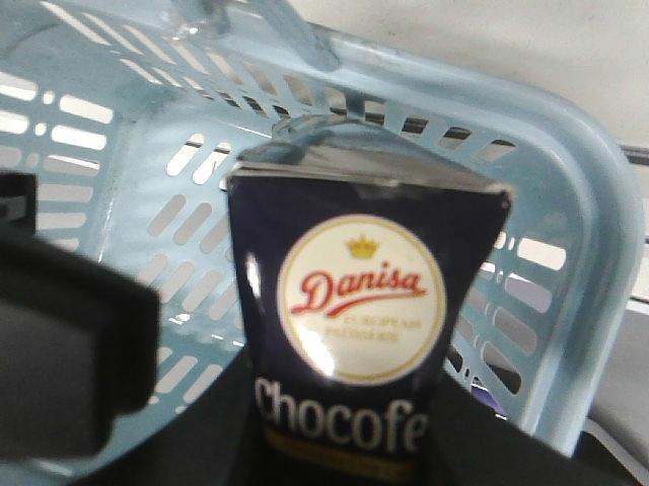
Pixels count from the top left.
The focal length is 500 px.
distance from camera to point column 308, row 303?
Approx. 7.1 cm
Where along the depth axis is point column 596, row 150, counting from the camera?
Approx. 15.5 cm
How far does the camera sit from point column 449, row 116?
Approx. 16.7 cm
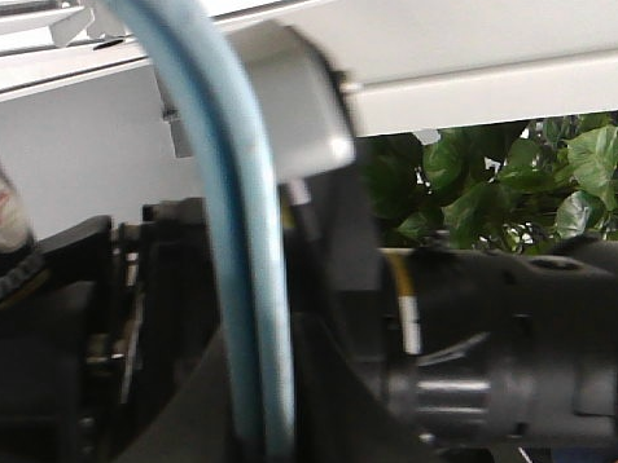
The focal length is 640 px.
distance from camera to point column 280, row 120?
Approx. 14.8 cm
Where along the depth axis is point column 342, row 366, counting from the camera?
Approx. 9.5 cm
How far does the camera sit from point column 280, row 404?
Approx. 8.4 cm
